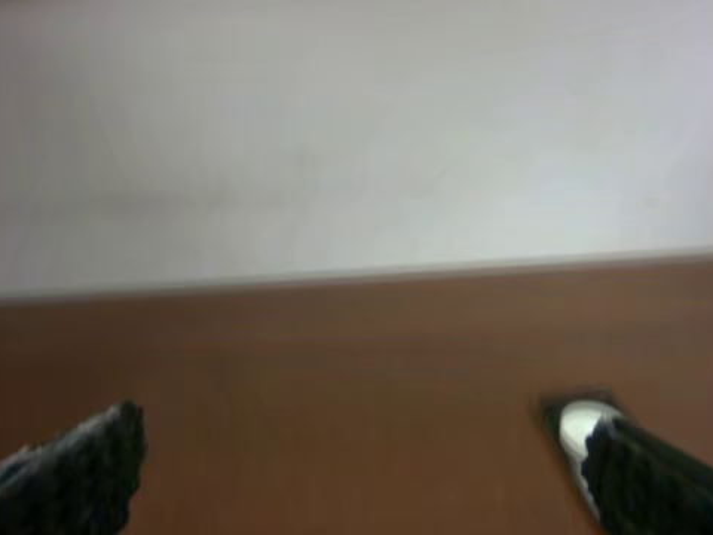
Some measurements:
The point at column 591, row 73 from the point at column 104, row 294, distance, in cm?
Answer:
Roughly 68.4 cm.
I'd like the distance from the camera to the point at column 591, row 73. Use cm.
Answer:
Maybe 55.9 cm.
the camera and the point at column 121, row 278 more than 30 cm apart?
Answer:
yes
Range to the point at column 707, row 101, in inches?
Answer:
Somewhere near 22.6 in.
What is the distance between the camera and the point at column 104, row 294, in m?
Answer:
Somewhere near 0.665 m.
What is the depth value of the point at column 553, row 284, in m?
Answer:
Approximately 0.608 m.
